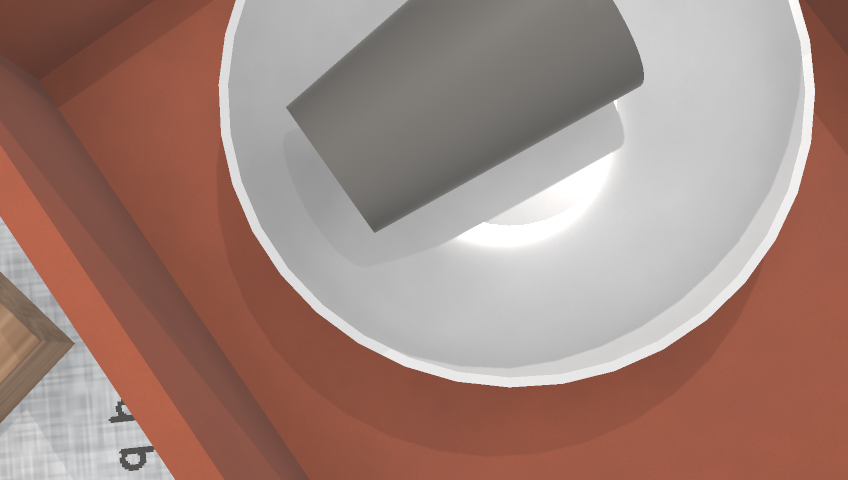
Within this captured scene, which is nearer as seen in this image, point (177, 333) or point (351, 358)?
point (177, 333)

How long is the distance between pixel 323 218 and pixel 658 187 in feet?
0.378

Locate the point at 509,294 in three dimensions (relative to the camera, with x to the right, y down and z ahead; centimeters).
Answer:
(2.9, 1.8, 43.3)

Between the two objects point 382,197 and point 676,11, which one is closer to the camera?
point 382,197

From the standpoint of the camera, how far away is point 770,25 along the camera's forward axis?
1.348ft

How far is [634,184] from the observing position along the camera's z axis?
0.442m

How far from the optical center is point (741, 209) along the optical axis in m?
0.412

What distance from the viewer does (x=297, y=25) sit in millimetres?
432

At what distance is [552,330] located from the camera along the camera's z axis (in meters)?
0.419

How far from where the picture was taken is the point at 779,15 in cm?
40.5

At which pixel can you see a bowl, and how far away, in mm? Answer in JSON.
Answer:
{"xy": [547, 220], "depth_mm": 443}

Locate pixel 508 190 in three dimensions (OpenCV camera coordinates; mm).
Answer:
(29, -17, 445)

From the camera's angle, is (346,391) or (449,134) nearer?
(449,134)

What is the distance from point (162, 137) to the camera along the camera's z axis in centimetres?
45.7

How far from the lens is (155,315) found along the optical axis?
380mm

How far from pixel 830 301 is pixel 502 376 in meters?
0.128

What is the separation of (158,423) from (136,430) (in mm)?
126

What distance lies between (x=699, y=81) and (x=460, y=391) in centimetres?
13.4
